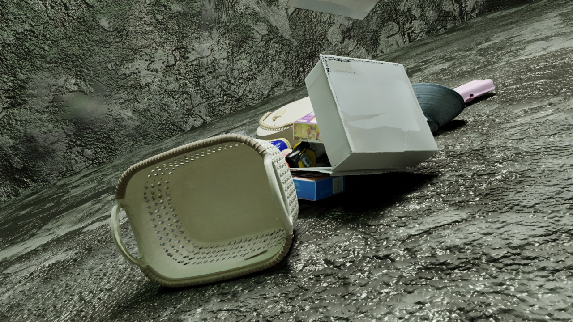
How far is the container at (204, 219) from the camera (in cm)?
57.8
